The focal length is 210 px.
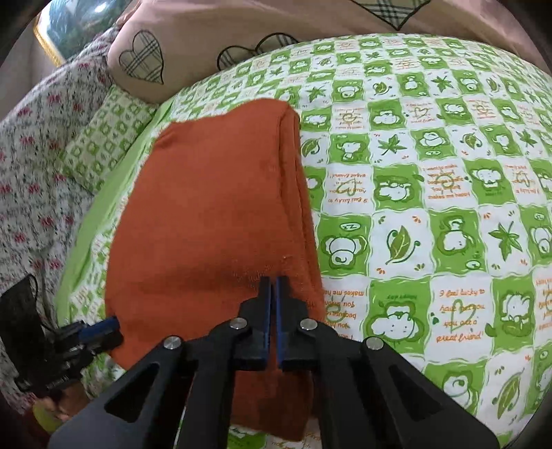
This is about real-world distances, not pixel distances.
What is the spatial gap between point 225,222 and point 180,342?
0.300 ft

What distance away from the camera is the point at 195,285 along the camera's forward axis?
5.38 inches

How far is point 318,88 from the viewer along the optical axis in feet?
0.72

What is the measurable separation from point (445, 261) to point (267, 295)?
0.344ft

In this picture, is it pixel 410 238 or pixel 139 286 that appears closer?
pixel 410 238

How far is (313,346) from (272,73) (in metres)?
0.37

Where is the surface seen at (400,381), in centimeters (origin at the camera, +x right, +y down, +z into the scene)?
(4.1, 5.0, 4.7)

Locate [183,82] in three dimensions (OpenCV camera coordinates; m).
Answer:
(-0.248, -0.398, 0.438)

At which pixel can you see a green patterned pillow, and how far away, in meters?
(103, 137), 0.446 meters

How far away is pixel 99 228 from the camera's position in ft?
1.09

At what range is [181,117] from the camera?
14.57 inches

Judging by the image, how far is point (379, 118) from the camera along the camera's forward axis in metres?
0.18

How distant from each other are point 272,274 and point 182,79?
0.58 metres

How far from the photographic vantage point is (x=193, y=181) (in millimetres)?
182

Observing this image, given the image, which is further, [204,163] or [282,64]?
[282,64]

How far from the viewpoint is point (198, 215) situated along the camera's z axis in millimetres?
157

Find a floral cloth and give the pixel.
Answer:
(31,172)

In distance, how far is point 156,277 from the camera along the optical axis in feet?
0.48
